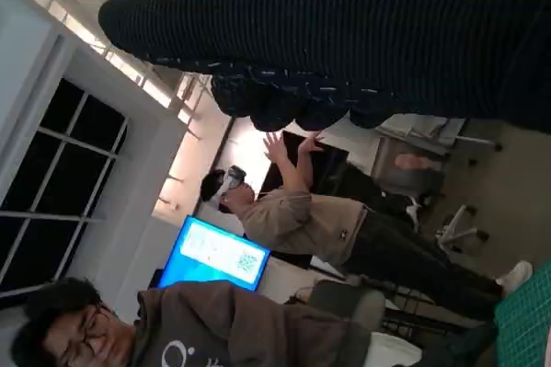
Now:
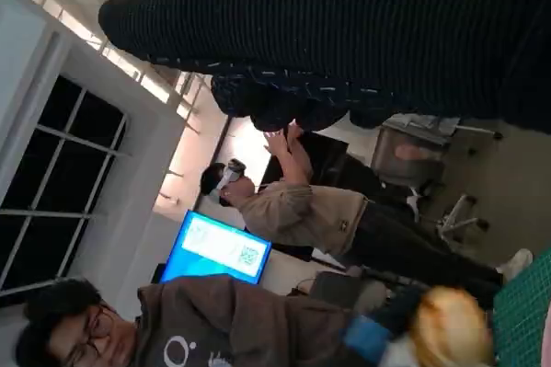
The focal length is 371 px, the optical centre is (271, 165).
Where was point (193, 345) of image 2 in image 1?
[192, 350]
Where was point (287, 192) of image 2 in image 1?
[287, 199]
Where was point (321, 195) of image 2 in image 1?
[321, 203]
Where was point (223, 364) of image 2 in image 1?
out of view
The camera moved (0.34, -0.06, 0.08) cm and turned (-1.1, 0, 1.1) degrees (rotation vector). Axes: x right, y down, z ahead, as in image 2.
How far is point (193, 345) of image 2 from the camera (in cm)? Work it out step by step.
Match in image 1: (192, 350)
Lens distortion: small
Without the rotation = (192, 350) rotated by (1.1, 0, -1.1) degrees = (196, 343)
Disparity in x = 196 − 193 = 3 px, too small to triangulate
Depth by eye ≈ 80.5 cm
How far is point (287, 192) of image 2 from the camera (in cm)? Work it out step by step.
Match in image 1: (287, 199)
Lens distortion: small
Without the rotation = (287, 199) rotated by (1.1, 0, -1.1) degrees = (288, 192)
Disparity in x = 288 − 287 = 1 px, too small to triangulate
Depth by eye ≈ 140.6 cm
